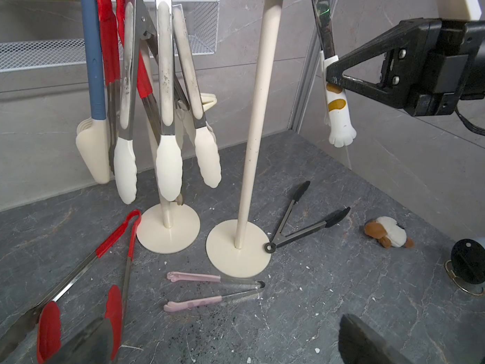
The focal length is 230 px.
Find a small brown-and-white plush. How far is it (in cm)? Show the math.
Location: (382, 228)
Endpoints: (382, 245), (397, 224)
Span in the image = sqrt((397 - 382)^2 + (245 - 224)^2) = 26 px
Actual span: about 5.8 cm
Distance from the camera = focal length * actual span / span in the image = 230 * 5.8 / 26 = 51.3 cm
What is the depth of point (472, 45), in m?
0.19
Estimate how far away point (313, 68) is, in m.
0.79
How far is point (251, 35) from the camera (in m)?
0.64
